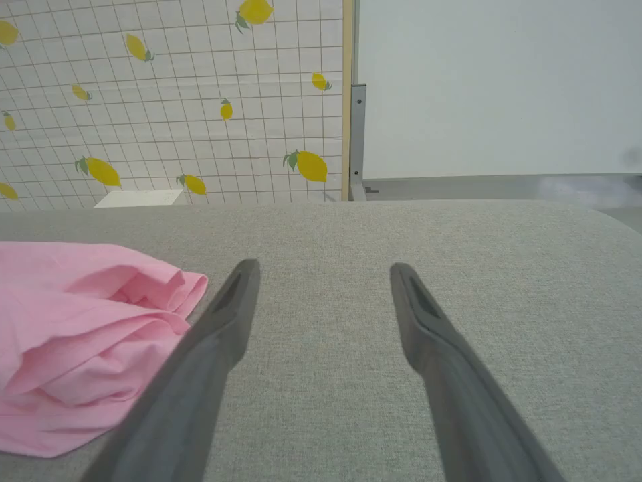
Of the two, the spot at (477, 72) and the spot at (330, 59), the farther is the spot at (477, 72).
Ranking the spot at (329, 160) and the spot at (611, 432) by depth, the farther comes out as the spot at (329, 160).
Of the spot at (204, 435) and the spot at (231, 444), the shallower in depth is the spot at (204, 435).
